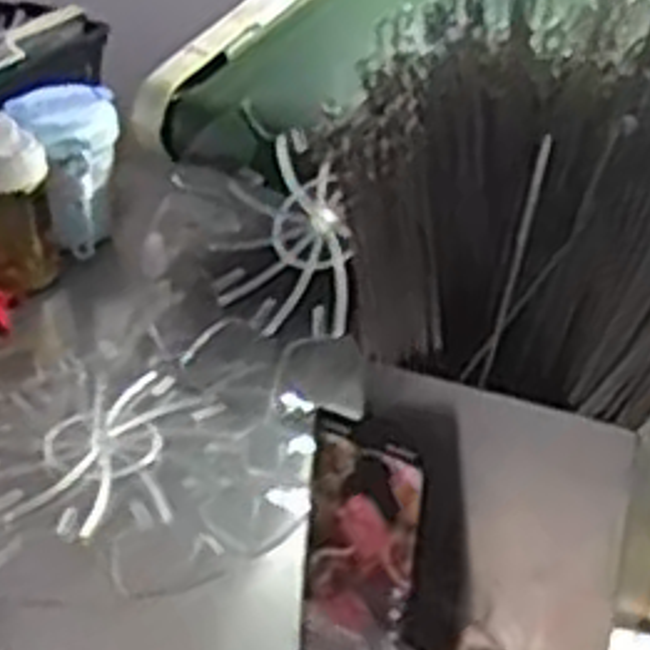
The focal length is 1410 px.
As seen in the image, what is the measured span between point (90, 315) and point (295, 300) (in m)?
0.212

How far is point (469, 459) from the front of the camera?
0.775 m

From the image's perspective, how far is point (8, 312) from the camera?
117.4cm

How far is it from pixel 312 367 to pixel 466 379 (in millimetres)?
363

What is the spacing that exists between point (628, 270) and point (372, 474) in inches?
7.68

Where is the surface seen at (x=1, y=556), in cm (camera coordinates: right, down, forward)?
(-19.8, 14.2, 85.7)

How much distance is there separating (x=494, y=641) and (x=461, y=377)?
15.7cm

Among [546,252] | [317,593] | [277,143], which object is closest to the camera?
[546,252]

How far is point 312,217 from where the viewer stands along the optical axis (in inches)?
43.80

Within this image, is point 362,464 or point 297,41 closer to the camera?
point 362,464

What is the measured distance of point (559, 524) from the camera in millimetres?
775

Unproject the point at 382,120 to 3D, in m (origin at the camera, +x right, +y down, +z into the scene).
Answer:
(0.028, -0.099, 0.691)

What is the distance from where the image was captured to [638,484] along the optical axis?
2.509ft

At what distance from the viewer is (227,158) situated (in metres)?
1.236

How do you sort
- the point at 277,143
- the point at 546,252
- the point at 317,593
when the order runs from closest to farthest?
1. the point at 546,252
2. the point at 317,593
3. the point at 277,143

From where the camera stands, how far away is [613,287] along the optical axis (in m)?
0.682

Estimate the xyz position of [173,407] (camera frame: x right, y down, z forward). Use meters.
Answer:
(-0.114, 0.061, 1.052)

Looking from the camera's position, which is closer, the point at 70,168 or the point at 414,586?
the point at 414,586

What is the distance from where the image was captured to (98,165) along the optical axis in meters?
1.230

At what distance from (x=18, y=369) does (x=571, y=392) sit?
1.825 feet

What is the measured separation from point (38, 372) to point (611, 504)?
0.540 metres

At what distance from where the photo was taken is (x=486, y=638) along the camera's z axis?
2.581 ft
